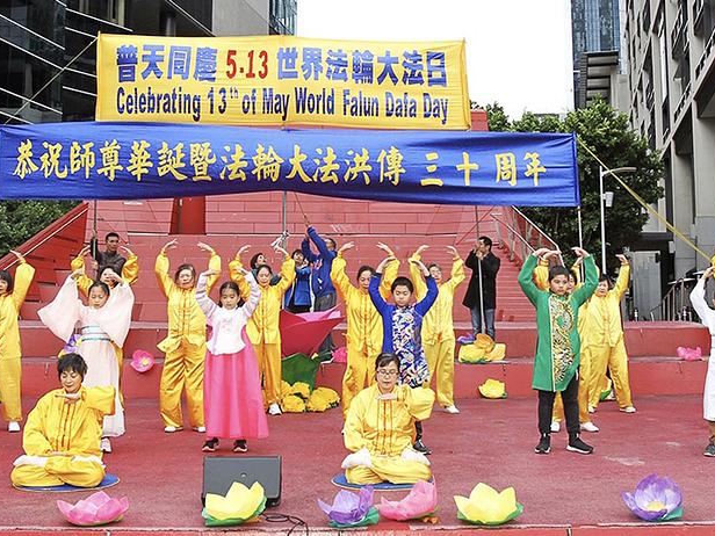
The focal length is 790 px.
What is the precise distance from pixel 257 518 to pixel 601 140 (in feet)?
75.3

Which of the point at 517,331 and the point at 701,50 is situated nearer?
the point at 517,331

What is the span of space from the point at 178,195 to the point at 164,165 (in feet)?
1.08

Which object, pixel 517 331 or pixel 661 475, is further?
pixel 517 331

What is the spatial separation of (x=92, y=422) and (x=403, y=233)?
415 inches

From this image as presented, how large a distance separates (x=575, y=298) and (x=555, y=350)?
562 millimetres

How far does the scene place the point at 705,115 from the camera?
84.2 feet

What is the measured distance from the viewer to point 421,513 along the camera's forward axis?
14.0 feet

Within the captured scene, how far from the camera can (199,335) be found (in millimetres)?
7265

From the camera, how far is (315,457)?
6140mm

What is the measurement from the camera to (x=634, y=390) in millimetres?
10080

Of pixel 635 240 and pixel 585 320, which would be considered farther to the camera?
pixel 635 240

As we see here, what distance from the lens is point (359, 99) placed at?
8992 mm

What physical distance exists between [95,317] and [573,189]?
190 inches

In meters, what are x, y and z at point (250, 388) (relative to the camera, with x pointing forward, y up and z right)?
(6.40, -0.98, -0.88)

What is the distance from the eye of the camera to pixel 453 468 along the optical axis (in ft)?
19.0

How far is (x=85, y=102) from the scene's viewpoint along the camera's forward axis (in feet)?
101

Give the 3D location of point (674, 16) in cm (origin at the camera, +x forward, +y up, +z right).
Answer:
(3089, 968, 1221)

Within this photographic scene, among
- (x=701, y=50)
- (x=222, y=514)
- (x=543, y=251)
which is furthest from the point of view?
(x=701, y=50)

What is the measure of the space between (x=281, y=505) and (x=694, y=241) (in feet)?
82.3

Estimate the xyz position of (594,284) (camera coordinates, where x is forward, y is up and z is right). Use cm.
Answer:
(672, -14, 199)

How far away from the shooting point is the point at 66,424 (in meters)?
5.17

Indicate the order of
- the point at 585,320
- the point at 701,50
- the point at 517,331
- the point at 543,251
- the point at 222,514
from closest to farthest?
the point at 222,514 → the point at 543,251 → the point at 585,320 → the point at 517,331 → the point at 701,50
